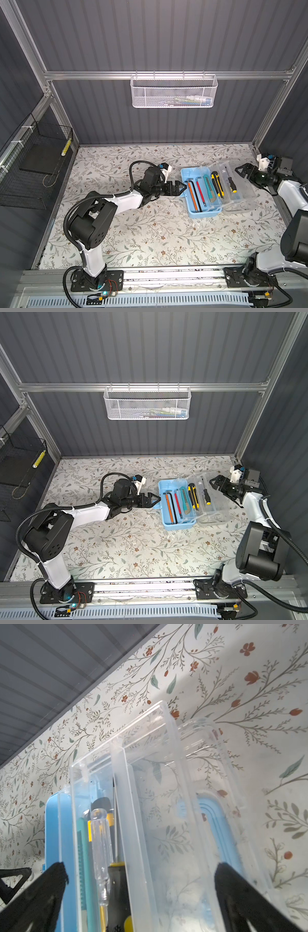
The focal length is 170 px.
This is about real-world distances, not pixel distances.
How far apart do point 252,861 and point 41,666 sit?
1.724 feet

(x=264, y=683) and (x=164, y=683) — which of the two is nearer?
(x=264, y=683)

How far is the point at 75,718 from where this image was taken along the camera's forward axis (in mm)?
434

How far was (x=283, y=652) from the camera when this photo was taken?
210 millimetres

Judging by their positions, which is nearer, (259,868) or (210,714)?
(259,868)

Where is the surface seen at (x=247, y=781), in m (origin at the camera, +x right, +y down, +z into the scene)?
(0.107, 0.004, 0.211)

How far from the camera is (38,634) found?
0.317m

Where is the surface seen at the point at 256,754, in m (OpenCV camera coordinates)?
(0.117, -0.026, 0.209)

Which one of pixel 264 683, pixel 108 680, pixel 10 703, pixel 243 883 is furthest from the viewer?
pixel 10 703

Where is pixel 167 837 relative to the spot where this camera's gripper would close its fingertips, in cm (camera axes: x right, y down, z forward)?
(2.7, 3.1, 15.7)

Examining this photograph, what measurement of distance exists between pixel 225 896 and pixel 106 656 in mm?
461

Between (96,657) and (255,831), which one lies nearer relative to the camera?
(255,831)

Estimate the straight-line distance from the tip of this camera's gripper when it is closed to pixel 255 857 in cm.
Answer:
15.8

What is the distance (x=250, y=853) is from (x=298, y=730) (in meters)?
0.132

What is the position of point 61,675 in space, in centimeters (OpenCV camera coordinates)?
(-23.0, -24.1, 40.8)

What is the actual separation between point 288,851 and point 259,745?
0.107 meters

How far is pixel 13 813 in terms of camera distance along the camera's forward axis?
0.560m

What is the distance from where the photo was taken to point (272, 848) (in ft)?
0.624

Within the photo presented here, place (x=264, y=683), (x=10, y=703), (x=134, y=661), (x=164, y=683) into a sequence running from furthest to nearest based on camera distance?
(x=10, y=703)
(x=134, y=661)
(x=164, y=683)
(x=264, y=683)

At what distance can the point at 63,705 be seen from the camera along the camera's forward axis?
1.646 feet

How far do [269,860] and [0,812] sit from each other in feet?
2.765

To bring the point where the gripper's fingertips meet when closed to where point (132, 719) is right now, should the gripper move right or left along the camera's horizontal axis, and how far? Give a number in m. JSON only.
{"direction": "left", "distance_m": 0.032}

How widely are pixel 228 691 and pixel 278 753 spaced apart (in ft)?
0.323

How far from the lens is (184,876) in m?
0.232

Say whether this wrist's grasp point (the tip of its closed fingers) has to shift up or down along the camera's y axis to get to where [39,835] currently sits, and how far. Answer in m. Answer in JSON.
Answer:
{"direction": "down", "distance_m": 0.097}

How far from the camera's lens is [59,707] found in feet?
1.657

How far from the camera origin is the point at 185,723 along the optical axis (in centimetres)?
26.2
